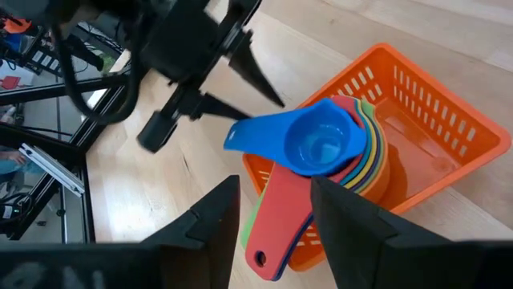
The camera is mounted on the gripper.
**Question:** With respect to the gripper, is the blue cup at (321, 144) located on the left or on the right?
**Answer:** Aligning the TCP with the blue cup at (321, 144) requires a shift to the right.

**Question:** How distant is the measuring cups at (365, 164) from the gripper fingertips? Roughly is fine.
**Answer:** From the fingertips, the distance to the measuring cups at (365, 164) comes to 8 centimetres.

**Question:** Determine the axial distance between the fingertips and the blue cup at (321, 144). Roughly is fine.
**Answer:** The gripper's remaining advance to be level with the blue cup at (321, 144) is 8 centimetres.

